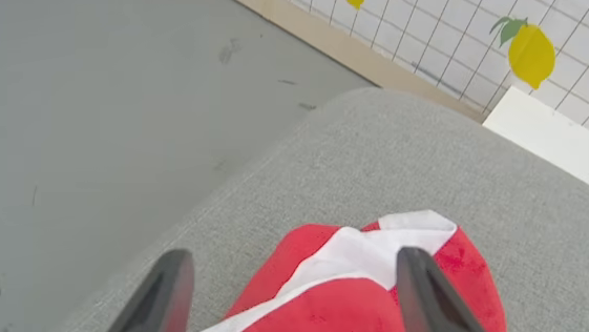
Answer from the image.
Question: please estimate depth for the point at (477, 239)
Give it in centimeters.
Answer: Approximately 35.0 cm

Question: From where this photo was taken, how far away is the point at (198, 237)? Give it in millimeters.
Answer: Approximately 321 mm

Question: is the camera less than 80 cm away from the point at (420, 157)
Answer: Yep

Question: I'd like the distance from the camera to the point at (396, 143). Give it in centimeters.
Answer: Approximately 41.8 cm

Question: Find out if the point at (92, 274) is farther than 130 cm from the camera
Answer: Nope

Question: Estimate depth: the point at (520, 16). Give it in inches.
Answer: Approximately 33.4 in

